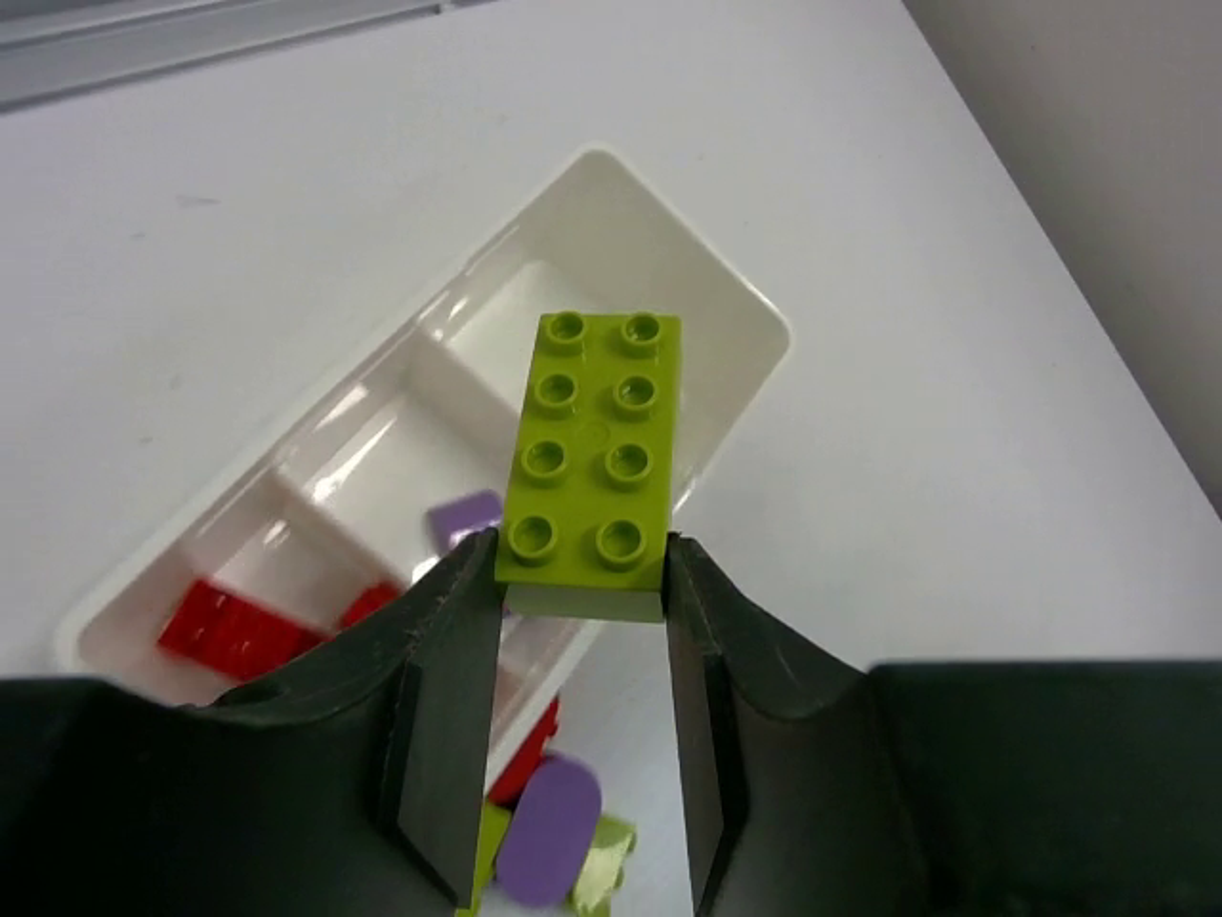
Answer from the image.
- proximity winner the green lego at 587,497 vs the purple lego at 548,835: green lego
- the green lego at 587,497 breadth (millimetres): 29
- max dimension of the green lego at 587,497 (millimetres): 63
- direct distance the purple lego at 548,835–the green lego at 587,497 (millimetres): 246
